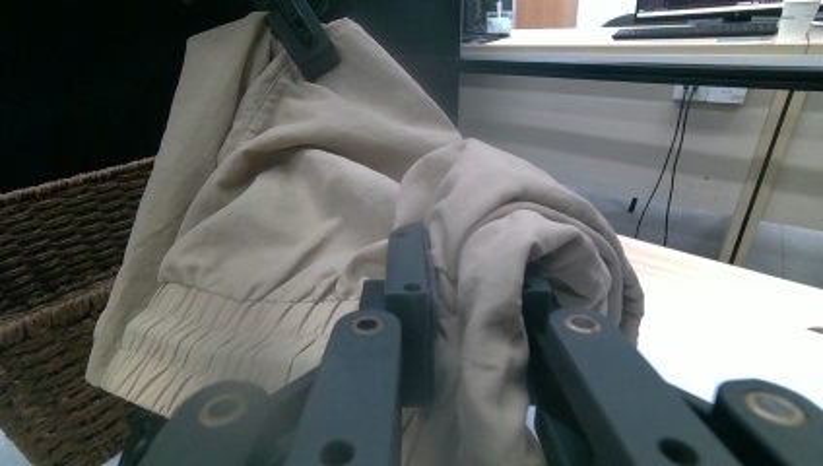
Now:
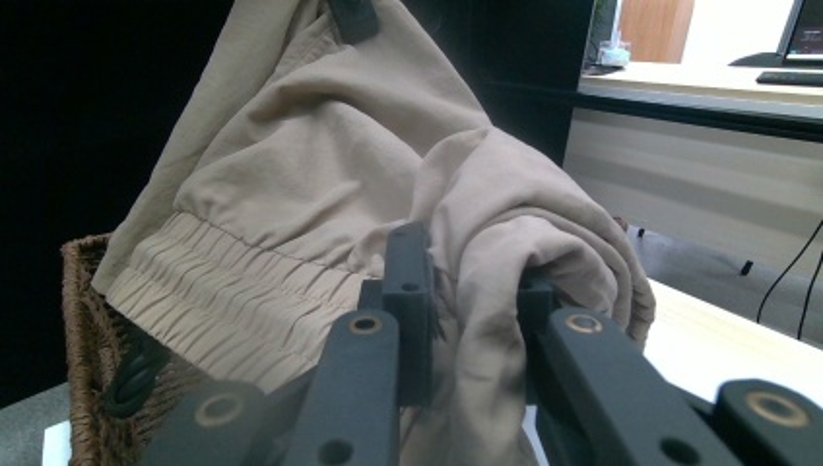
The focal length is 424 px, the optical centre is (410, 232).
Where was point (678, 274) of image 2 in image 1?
hidden
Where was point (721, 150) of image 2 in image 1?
[591, 101]
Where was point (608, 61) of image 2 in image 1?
[494, 29]
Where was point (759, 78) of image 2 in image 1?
[614, 35]
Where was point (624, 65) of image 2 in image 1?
[508, 32]
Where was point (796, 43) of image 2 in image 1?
[643, 3]
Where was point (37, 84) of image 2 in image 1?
out of view
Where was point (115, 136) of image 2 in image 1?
out of view
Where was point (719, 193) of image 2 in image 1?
[594, 139]
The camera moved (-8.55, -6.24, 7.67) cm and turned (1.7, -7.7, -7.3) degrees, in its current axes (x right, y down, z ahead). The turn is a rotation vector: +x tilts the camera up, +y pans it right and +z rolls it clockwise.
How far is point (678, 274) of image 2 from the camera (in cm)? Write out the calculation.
Match in image 1: hidden, so can't triangulate
Depth: about 165.9 cm
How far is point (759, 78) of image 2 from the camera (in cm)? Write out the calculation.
Match in image 1: (614, 35)
Lens distortion: small
With the camera's turn undone = (614, 35) rotated by (-1.7, 7.7, 7.3) degrees = (711, 68)
Shift in x = 711 - 759 = -48 px
Pixels from centre = 711 - 410 = 301 px
Depth = (focal length * move right - pixels from centre * move ahead) / shift = (424 * (-8.55) - 301 * 7.67) / (-48) = (-3625.2 - 2308.67) / (-48) = -5933.87 / (-48) = 123.6 cm
